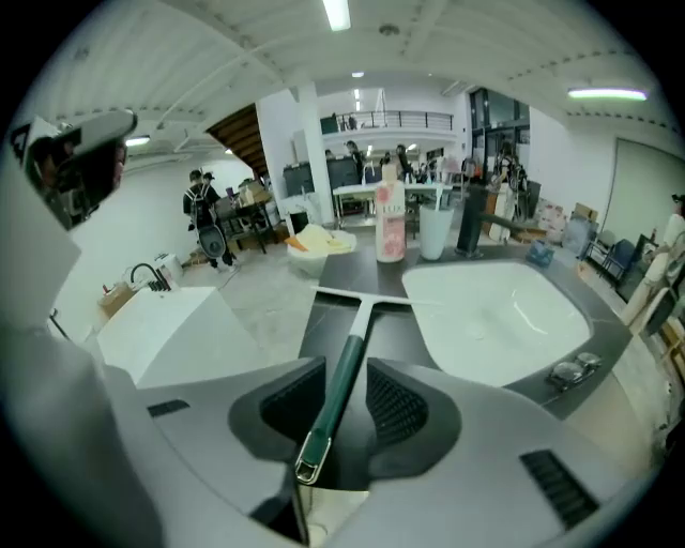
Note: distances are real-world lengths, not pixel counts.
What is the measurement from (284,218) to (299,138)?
1990mm

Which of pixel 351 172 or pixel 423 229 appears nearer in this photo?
pixel 423 229

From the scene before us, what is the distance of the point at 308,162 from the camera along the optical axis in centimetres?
243.0

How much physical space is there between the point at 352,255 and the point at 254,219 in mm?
2748

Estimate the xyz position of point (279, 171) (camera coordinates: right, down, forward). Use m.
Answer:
(-1.264, -2.046, 2.696)

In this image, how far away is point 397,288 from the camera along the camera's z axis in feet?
1.047

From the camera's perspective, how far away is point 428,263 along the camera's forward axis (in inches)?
14.93

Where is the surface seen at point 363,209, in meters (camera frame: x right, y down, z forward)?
(0.355, -1.295, 2.946)

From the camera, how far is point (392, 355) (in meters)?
0.205

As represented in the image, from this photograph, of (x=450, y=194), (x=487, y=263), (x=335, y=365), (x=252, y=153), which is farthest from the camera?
(x=252, y=153)

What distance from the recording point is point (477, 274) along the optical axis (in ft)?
1.083

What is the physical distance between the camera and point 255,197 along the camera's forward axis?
8.210 feet

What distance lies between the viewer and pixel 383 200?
12.75 inches

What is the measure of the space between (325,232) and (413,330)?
205.7cm

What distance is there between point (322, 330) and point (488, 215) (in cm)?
46.4

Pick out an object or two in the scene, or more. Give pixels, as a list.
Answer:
- green-handled squeegee (352,336)

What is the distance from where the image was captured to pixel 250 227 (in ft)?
9.123

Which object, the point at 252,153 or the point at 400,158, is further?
the point at 252,153
